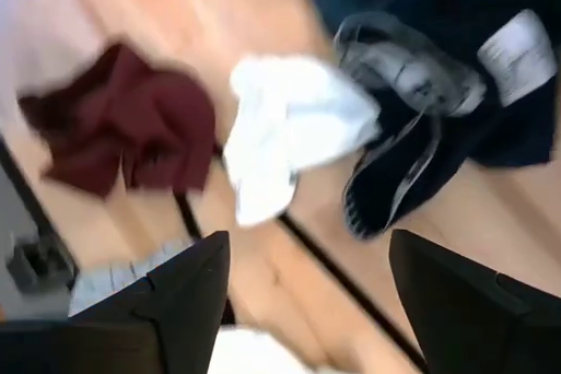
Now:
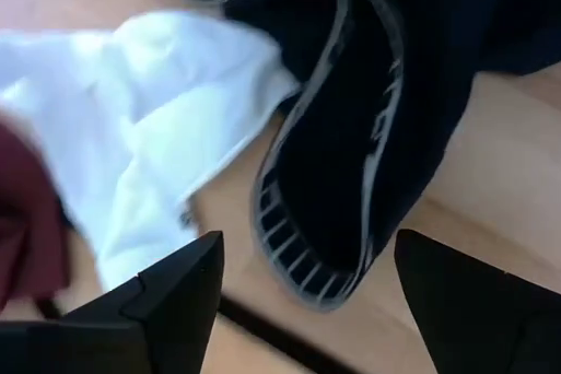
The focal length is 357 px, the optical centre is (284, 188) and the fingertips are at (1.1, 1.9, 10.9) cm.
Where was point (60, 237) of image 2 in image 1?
[209, 165]
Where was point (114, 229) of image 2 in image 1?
[249, 172]
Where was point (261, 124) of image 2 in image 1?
[353, 148]
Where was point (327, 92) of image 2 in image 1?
[392, 152]
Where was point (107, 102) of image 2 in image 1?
[270, 100]
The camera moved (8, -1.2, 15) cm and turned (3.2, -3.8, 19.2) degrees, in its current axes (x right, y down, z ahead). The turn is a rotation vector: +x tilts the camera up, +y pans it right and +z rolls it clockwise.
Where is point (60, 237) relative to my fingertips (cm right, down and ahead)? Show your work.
Same point in image 1: (209, 165)
Lens distortion: small
Corrected for the turn = (209, 165) rotated by (-3.2, 3.8, -19.2) degrees = (233, 206)
Parallax in x = 233 - 60 = 173 px
Pixels from centre = 233 - 284 = -51 px
Depth = (focal length * move right - pixels from centre * move ahead) / parallax = (357 * 8 - (-51) * 15) / 173 = (2856 - (-765)) / 173 = 3621 / 173 = 20.9 cm
Right of the camera = (x - centre x) * depth / focal length = (60 - 284) * 20.9 / 357 = -13.1 cm
Down from the camera = (y - centre y) * depth / focal length = (237 - 188) * 20.9 / 357 = 2.9 cm
From the fingertips = (right, down, depth) - fingertips = (-13.1, 2.9, 20.9) - (1.1, 1.9, 10.9) = (-14.2, 1.0, 10.0) cm
Between the fingers? no
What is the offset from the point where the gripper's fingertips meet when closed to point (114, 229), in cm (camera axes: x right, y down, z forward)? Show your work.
Same point in image 1: (249, 172)
Lens distortion: small
Corrected for the turn = (249, 172) rotated by (-3.2, 3.8, -19.2) degrees = (272, 200)
Parallax in x = 272 - 114 = 158 px
Pixels from centre = 272 - 284 = -12 px
Depth = (focal length * move right - pixels from centre * move ahead) / parallax = (357 * 8 - (-12) * 15) / 158 = (2856 - (-180)) / 158 = 3036 / 158 = 19.2 cm
Right of the camera = (x - centre x) * depth / focal length = (114 - 284) * 19.2 / 357 = -9.1 cm
Down from the camera = (y - centre y) * depth / focal length = (229 - 188) * 19.2 / 357 = 2.2 cm
From the fingertips = (right, down, depth) - fingertips = (-9.1, 2.2, 19.2) - (1.1, 1.9, 10.9) = (-10.2, 0.3, 8.3) cm
Between the fingers? no
